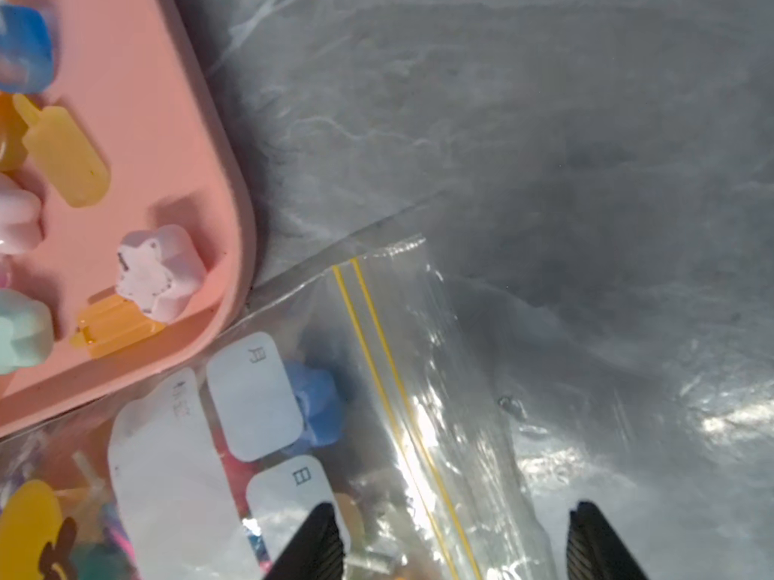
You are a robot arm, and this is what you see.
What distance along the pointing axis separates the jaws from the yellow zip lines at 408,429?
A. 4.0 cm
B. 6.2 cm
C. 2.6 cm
A.
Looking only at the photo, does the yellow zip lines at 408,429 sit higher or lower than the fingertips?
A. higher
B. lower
A.
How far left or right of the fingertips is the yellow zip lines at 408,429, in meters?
left by 0.013 m
